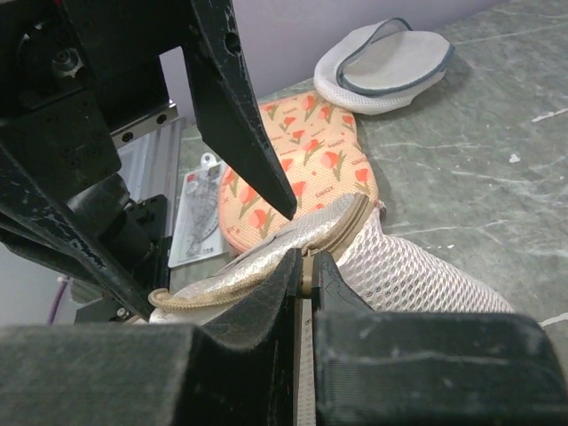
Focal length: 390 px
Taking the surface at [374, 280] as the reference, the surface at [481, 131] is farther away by 11.3 inches.
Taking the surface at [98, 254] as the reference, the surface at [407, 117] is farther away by 14.4 inches.
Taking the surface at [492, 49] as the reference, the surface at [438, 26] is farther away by 4.1 inches.
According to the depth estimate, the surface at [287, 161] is 19.2 inches from the camera.
